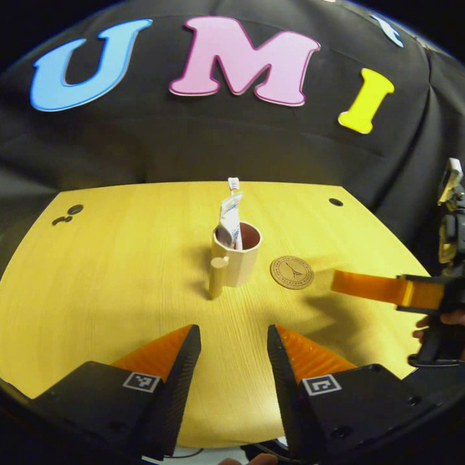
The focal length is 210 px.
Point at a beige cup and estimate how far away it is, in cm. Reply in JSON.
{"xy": [240, 257], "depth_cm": 30.3}
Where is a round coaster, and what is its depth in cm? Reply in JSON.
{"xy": [292, 272], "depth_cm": 39.1}
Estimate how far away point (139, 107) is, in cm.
36.5
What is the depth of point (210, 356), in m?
0.25
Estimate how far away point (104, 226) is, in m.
0.42
